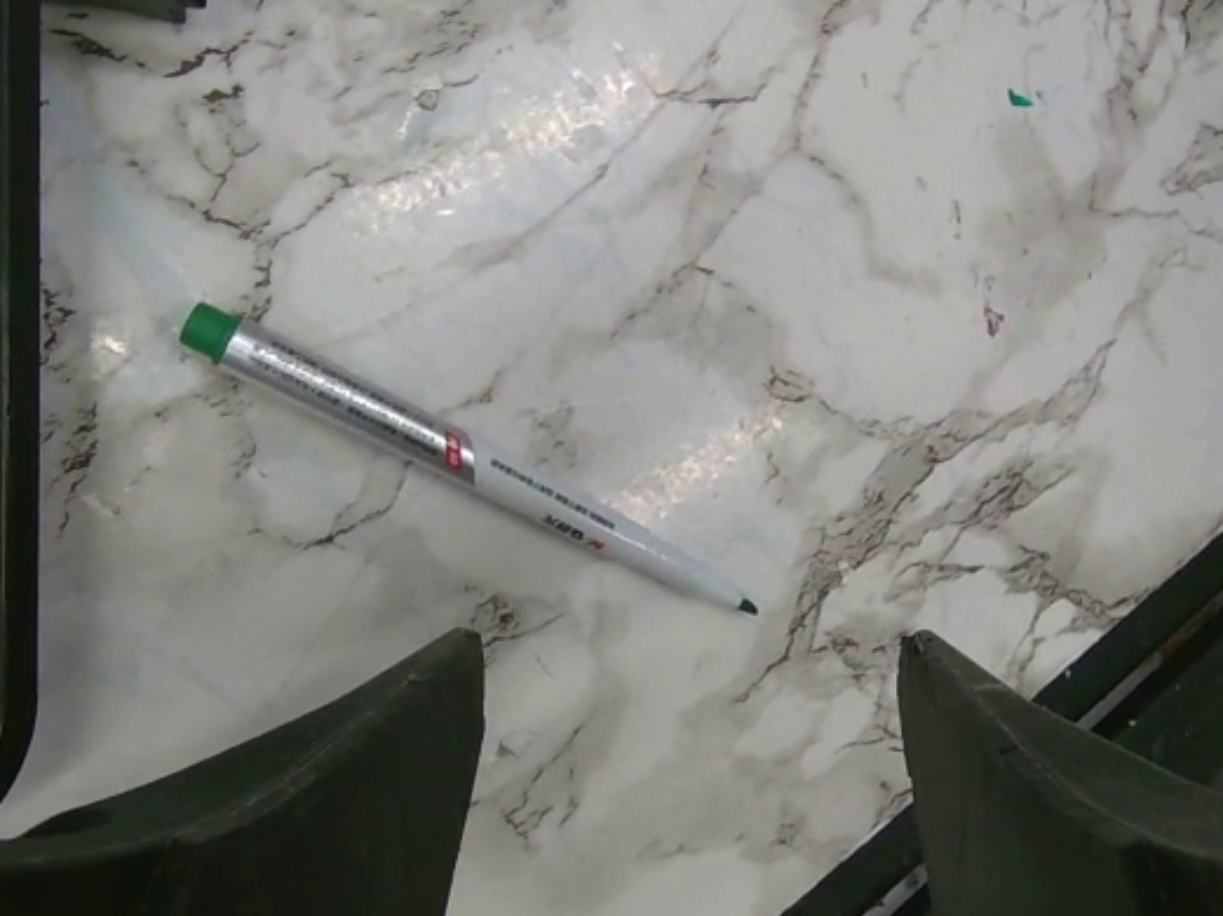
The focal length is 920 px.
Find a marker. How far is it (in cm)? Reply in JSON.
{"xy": [233, 341], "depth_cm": 16.7}
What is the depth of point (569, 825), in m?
0.218
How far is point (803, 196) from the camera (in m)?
0.227
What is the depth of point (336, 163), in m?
0.180
